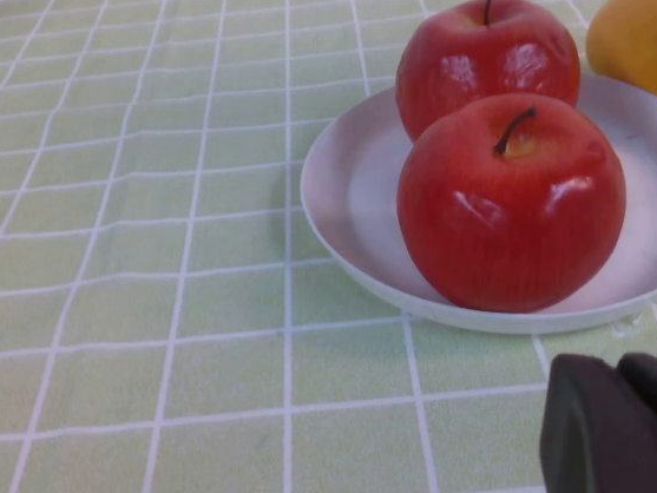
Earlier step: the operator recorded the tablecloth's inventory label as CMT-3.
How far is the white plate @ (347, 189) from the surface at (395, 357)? Estimated: 10.5 cm.
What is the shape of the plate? The plate is round with a raised rim.
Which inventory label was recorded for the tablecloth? The recorded inventory label was CMT-3.
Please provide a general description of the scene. Two red apples and a yellow-orange item rest on a pale plate, which sits on a light green tablecloth with a grid of white lines. Part of a dark gripper is visible in the lower right corner.
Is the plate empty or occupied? Occupied
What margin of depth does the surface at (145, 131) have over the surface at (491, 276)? About 17.0 cm.
